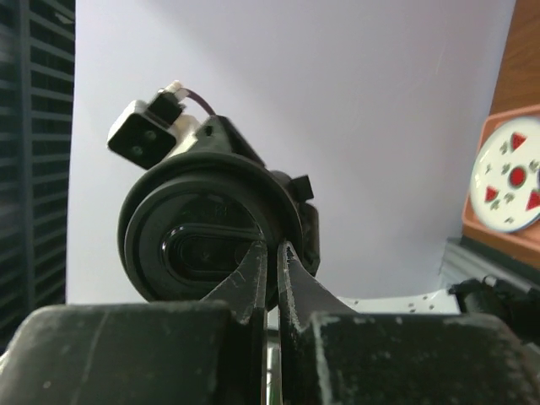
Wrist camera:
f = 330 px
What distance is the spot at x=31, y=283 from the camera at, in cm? approx. 256.5 centimeters
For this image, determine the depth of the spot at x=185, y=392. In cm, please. approx. 2.9 centimeters
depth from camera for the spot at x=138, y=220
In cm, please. approx. 14.7 centimeters
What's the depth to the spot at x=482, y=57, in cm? approx. 72.5 centimeters
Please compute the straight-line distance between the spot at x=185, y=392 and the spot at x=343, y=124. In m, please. approx. 0.769 meters
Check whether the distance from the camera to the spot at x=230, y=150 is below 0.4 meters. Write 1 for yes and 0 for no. 1
